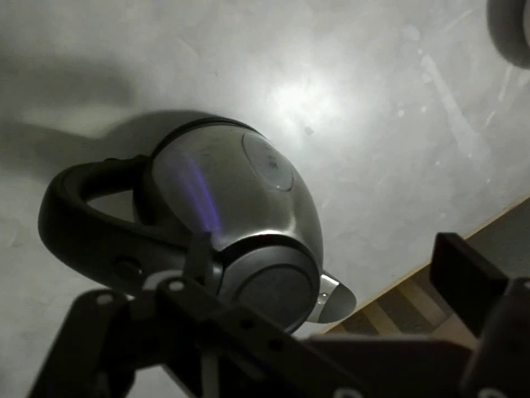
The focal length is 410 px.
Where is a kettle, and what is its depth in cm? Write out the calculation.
Pixel: (220, 189)
Edges: (55, 177), (322, 240)
Apparent span = √((322 - 55)² + (240 - 177)²) = 274 px
Actual span ≈ 18.6 cm
Depth = focal length × actual span / apparent span = 410 × 18.6 / 274 = 27.8 cm
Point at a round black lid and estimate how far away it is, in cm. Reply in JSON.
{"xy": [272, 277], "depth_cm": 25.0}
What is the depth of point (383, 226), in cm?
51.8
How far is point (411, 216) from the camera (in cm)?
52.0
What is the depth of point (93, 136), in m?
0.41
